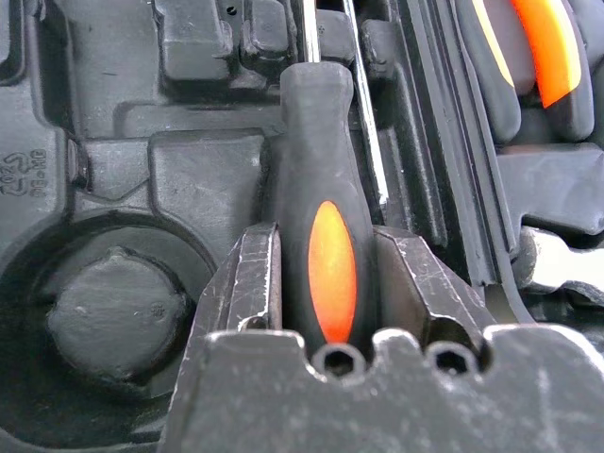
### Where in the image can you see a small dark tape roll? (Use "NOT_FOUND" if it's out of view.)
NOT_FOUND

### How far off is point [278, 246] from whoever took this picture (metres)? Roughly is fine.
The camera is 0.08 metres from point [278, 246].

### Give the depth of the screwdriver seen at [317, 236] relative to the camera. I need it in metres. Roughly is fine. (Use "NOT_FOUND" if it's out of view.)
That's 0.08 metres.

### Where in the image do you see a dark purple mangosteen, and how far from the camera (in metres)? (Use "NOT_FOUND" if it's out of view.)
NOT_FOUND

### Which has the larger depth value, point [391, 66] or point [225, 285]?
Point [391, 66] is deeper.

